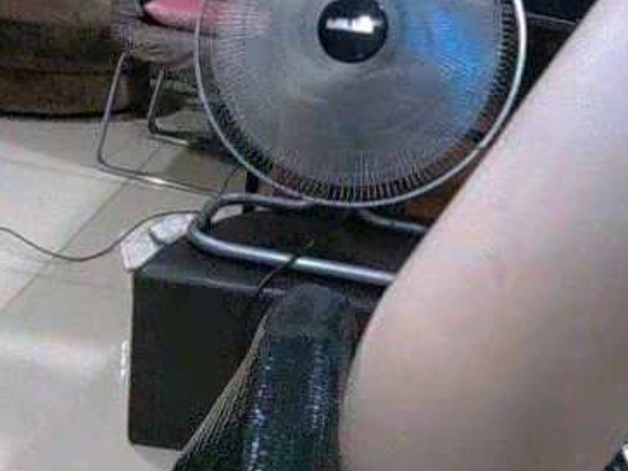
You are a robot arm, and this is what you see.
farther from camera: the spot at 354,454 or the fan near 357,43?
fan near 357,43
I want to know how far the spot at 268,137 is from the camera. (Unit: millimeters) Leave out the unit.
914
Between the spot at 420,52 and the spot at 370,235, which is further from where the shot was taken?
spot at 370,235
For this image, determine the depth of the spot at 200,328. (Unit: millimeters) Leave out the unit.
904
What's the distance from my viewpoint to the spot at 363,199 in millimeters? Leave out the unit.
914
